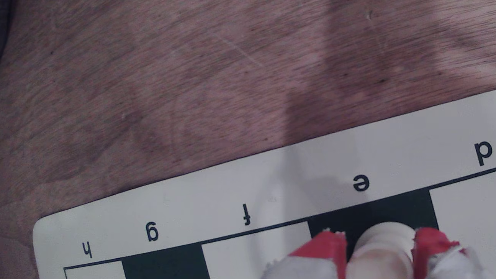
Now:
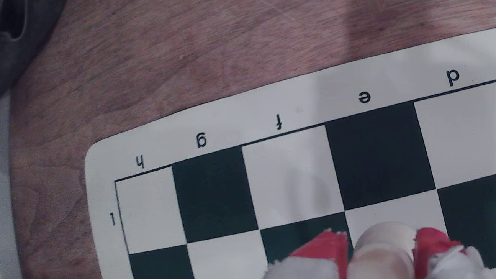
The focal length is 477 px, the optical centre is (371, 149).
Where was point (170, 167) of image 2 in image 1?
[120, 261]
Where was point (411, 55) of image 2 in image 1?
[426, 121]
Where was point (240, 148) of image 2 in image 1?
[200, 246]
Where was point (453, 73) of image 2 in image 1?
[484, 146]
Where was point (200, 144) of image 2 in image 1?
[151, 237]
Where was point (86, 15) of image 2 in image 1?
[25, 54]
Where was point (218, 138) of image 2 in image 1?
[171, 231]
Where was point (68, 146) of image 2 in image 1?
[16, 216]
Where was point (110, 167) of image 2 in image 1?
[58, 251]
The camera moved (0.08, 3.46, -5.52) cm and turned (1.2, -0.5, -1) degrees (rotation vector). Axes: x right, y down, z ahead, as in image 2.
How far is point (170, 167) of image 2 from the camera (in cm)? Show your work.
Match in image 1: (120, 261)
Lens distortion: too large to triangulate
Estimated depth ≈ 20.4 cm
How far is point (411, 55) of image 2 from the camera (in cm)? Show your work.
Match in image 1: (426, 121)
Lens distortion: small
Corrected for the turn = (426, 121) rotated by (-1.2, 0.5, 1) degrees = (431, 132)
Shift in y = 132 - 55 = 77 px
Pixels from centre = 132 - 149 = -17 px
Depth = (focal length × move down - pixels from centre × move ahead) / shift = (477 × 3.46 - (-17) × (-5.52)) / 77 = (1650.42 - 93.84) / 77 = 1556.58 / 77 = 20.2 cm
